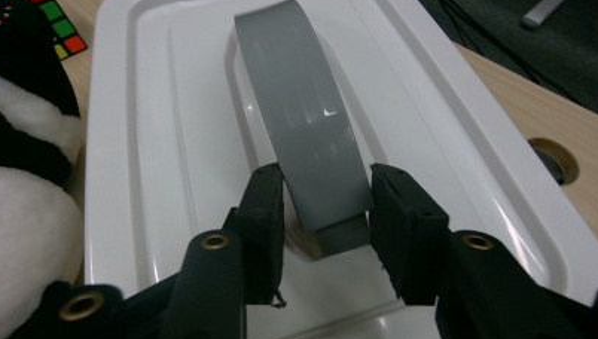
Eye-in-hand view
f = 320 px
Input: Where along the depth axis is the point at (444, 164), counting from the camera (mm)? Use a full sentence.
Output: From the viewpoint of this photo, the point at (444, 164) is 183 millimeters away.
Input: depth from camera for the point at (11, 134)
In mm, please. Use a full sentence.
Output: The camera is separated from the point at (11, 134) by 194 millimeters.
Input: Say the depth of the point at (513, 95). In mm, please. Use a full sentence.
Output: The distance between the lens and the point at (513, 95) is 323 millimeters.
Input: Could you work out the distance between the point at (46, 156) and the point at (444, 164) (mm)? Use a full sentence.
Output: Between the point at (46, 156) and the point at (444, 164), the distance is 251 millimeters.
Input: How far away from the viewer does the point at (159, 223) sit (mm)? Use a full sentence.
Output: The camera is separated from the point at (159, 223) by 162 millimeters.
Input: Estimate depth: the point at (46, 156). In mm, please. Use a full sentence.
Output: The camera depth at the point at (46, 156) is 213 millimeters.
